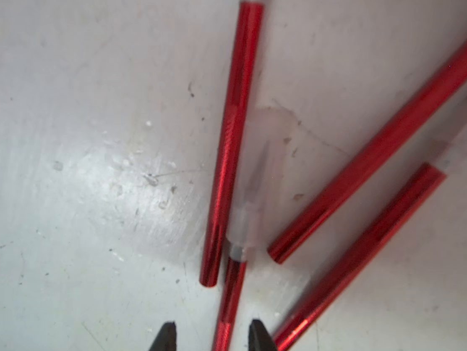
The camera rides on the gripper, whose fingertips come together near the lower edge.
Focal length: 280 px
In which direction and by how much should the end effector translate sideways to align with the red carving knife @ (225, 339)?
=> 0.4 cm to the right.
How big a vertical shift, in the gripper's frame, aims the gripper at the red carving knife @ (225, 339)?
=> 2.9 cm down.
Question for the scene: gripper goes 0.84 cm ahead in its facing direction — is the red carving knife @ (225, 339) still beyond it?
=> Yes.
